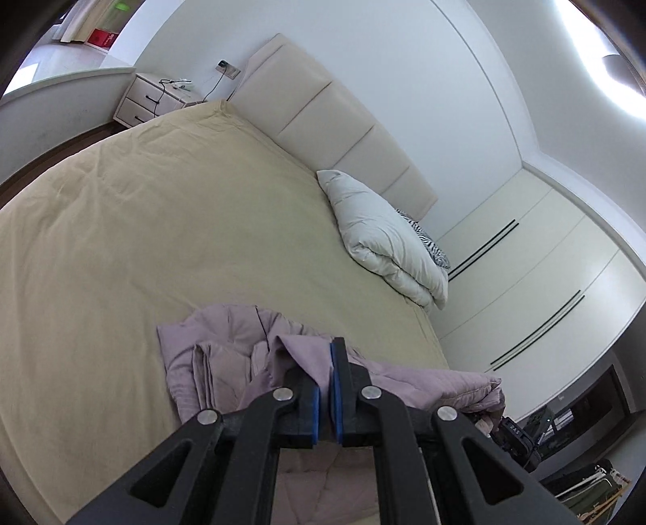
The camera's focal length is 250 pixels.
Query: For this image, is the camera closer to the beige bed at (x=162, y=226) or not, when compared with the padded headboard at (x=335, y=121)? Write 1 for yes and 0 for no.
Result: 1
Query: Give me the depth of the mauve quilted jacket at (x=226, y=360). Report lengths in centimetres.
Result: About 24.8 centimetres from the camera.
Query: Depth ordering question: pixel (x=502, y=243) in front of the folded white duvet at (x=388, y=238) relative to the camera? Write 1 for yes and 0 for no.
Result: 0
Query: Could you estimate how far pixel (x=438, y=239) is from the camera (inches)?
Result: Approximately 89.4 inches.
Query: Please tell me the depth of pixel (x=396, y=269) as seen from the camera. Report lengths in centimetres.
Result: Depth: 110.9 centimetres.
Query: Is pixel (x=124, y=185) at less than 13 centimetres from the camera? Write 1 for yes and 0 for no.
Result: 0
